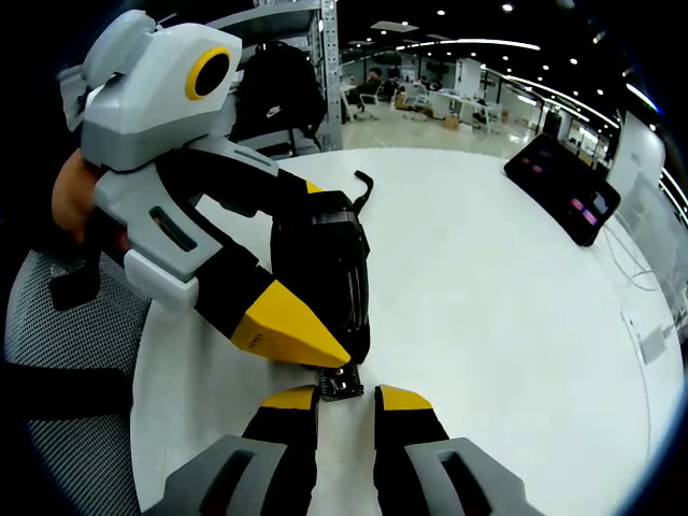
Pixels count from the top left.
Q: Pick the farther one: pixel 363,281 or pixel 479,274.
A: Pixel 479,274.
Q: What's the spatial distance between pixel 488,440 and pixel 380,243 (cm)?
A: About 19.3 centimetres.
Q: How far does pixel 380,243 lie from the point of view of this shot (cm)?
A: About 21.7 centimetres.
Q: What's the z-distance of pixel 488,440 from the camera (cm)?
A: About 9.7 centimetres.
